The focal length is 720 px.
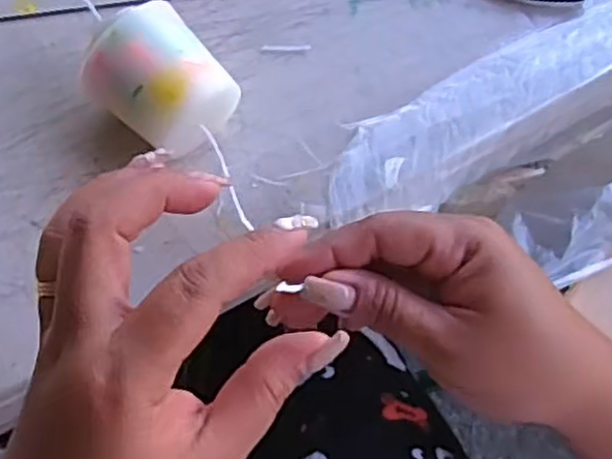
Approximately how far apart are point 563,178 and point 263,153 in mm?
274

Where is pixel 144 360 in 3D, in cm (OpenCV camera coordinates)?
(-4.6, 3.7, 21.4)

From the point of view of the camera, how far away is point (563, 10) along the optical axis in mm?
412

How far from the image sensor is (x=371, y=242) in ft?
0.898

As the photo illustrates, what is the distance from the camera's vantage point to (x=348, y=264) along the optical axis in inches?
10.89

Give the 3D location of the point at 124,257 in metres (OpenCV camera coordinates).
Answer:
(-0.056, 0.008, 0.227)

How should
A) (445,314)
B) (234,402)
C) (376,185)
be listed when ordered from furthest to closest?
1. (376,185)
2. (445,314)
3. (234,402)

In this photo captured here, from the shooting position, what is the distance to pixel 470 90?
1.270 feet

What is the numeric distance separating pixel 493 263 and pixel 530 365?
3.9 cm

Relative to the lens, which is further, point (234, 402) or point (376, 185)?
point (376, 185)

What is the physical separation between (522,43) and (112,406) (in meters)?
0.303

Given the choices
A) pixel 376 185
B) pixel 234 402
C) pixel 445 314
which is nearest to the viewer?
pixel 234 402

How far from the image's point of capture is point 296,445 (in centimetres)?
45.6

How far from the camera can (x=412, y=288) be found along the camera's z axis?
282 mm

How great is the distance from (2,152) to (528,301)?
0.258 metres

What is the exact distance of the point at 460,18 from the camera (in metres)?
0.407

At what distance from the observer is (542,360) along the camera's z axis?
26.5cm

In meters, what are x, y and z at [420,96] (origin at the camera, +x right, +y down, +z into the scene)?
(0.062, -0.072, 0.384)

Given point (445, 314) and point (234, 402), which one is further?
point (445, 314)

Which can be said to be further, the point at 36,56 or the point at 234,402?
the point at 36,56

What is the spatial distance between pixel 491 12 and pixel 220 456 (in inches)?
11.61

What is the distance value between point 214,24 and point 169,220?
0.120 m

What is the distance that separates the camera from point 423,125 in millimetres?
377
